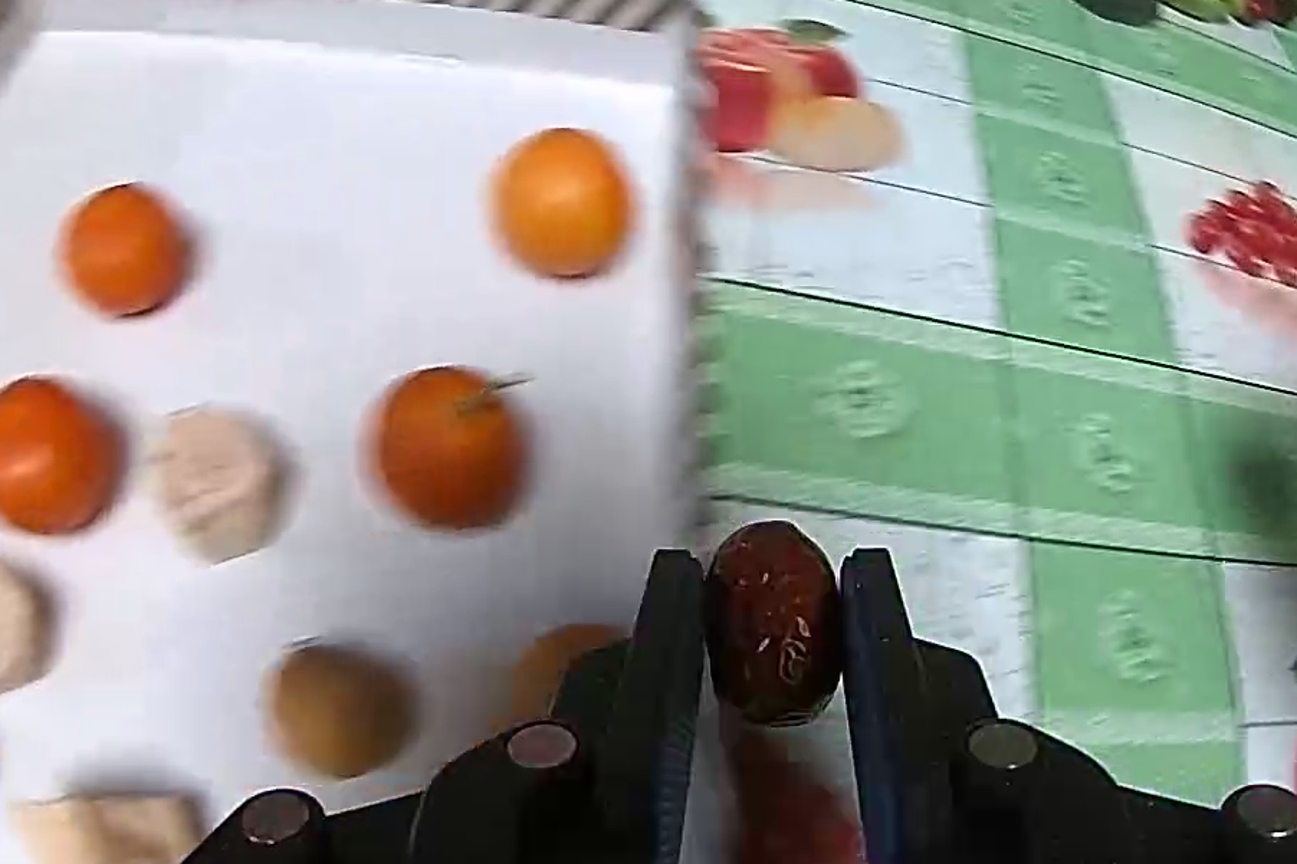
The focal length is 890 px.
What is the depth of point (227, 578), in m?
0.148
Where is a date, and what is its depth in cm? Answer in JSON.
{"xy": [772, 624], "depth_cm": 11.1}
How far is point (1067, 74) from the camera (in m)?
0.315
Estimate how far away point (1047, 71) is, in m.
0.312
